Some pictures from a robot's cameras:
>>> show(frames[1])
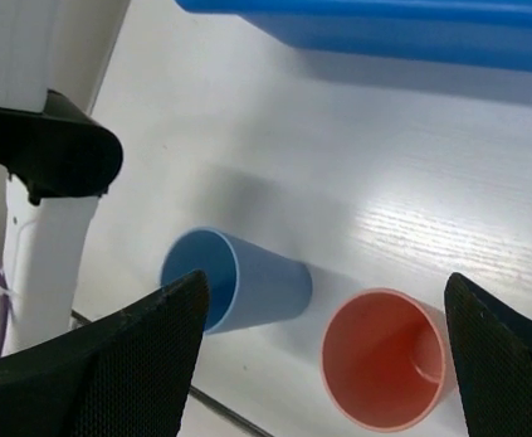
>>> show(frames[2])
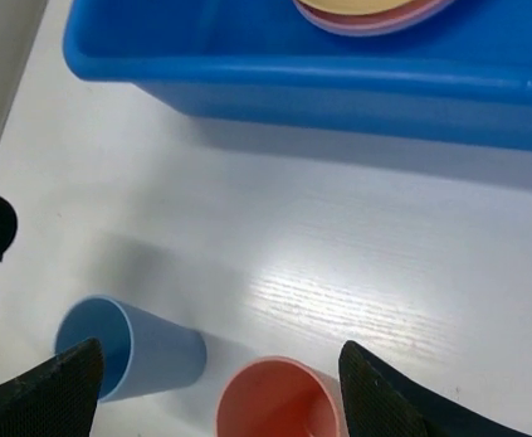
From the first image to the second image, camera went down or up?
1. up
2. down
1
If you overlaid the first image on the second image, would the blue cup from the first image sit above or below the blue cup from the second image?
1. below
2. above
2
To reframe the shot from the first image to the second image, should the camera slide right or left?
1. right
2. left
1
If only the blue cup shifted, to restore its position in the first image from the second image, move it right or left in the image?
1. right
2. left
1
